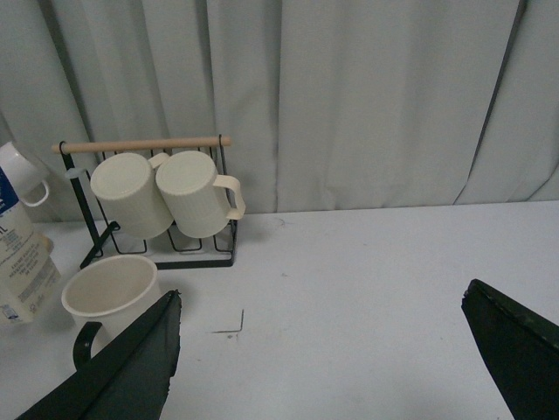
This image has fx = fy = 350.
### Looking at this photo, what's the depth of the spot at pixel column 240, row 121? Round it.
approximately 53 cm

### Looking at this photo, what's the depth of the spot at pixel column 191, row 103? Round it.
approximately 50 cm

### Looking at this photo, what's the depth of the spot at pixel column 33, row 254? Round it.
approximately 33 cm

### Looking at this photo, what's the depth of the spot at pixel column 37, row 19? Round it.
approximately 44 cm

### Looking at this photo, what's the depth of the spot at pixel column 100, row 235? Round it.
approximately 56 cm

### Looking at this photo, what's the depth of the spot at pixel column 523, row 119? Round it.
approximately 53 cm

